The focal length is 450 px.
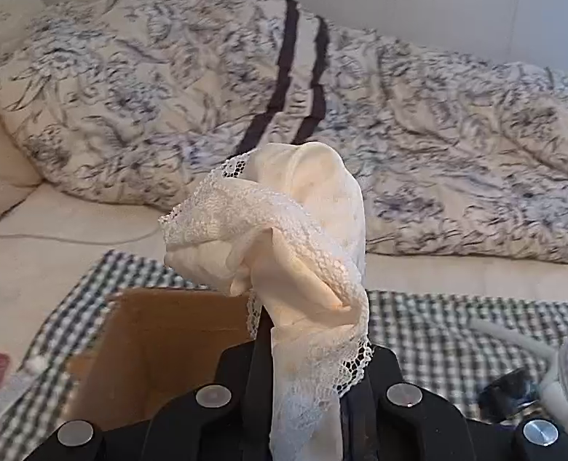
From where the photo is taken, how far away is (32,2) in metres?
1.282

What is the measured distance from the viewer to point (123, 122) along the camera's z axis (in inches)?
32.67

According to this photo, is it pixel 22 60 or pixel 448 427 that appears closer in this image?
pixel 448 427

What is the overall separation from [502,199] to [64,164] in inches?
32.38

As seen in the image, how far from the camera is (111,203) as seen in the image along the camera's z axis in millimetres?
810

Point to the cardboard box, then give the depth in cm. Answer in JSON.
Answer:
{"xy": [167, 355], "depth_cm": 43.2}

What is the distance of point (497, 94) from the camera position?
918 millimetres

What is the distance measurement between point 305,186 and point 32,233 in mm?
752

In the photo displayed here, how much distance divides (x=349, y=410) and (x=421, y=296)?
1.895 feet

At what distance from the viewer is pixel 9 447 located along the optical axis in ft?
1.202

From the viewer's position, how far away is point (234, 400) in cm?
7.9

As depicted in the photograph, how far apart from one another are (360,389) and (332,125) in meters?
0.898

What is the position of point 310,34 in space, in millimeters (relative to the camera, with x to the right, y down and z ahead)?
(61, -466, 1000)

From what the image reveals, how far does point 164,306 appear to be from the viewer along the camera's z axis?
0.399 metres

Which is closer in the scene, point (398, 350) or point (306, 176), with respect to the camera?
point (306, 176)

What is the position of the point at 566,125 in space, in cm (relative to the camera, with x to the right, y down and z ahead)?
(61.9, -22.0, 82.4)

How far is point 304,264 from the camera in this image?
0.283ft

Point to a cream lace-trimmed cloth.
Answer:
[280, 235]

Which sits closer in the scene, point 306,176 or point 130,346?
point 306,176
